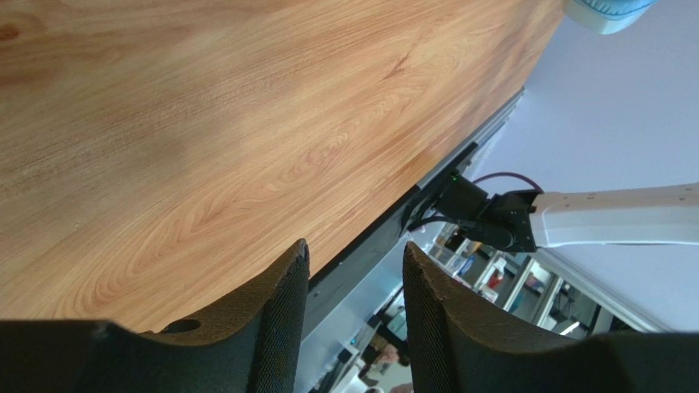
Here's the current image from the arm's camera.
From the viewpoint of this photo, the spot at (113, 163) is 12.1 cm away.
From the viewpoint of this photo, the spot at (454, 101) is 39.6 cm away.
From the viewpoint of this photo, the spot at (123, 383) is 3.7 cm away.
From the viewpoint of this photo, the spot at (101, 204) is 12.6 cm away.
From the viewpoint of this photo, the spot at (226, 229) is 19.5 cm away.
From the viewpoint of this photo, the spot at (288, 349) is 10.0 cm away.
